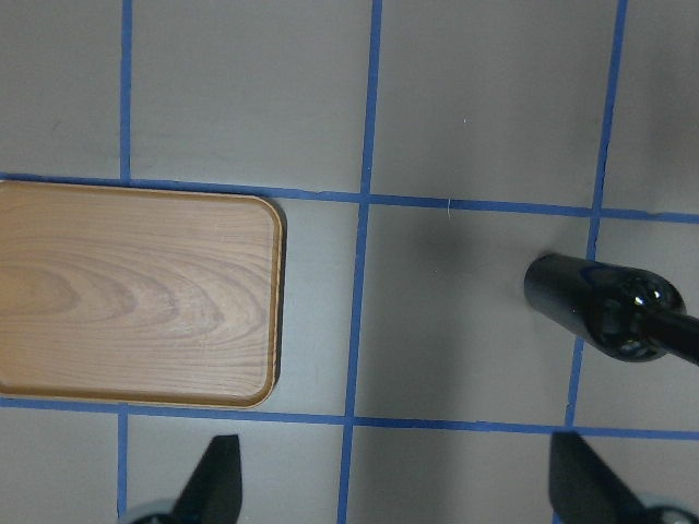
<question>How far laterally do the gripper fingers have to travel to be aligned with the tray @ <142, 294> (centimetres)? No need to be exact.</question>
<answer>left: 23 cm</answer>
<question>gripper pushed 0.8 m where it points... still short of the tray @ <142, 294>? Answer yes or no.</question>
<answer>no</answer>
